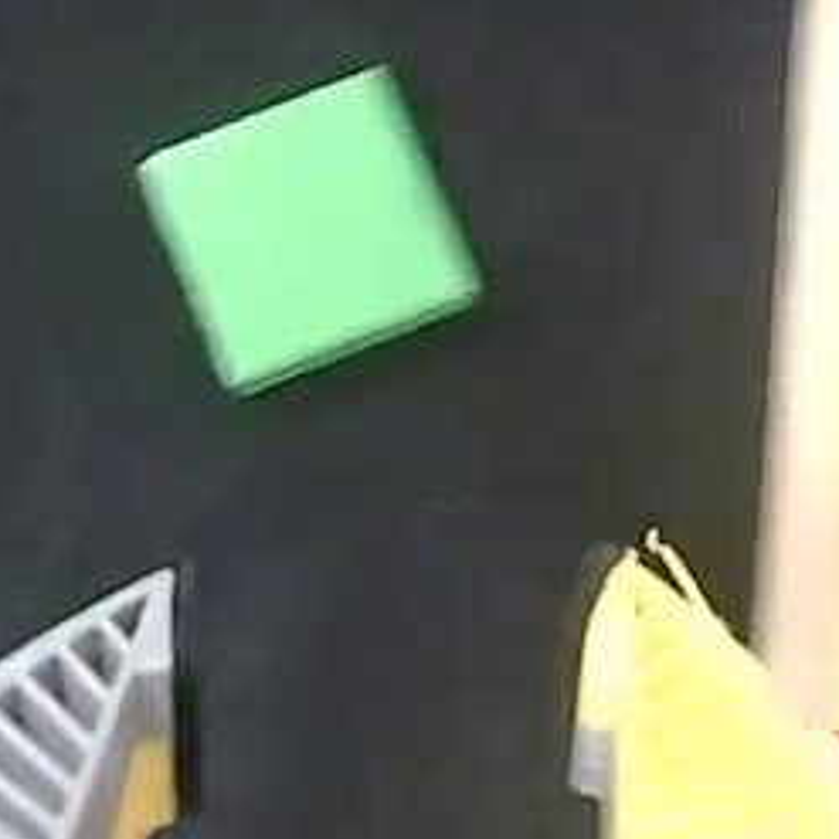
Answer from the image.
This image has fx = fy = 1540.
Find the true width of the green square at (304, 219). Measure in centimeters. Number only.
3.7
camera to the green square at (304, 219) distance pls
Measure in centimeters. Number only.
20.8
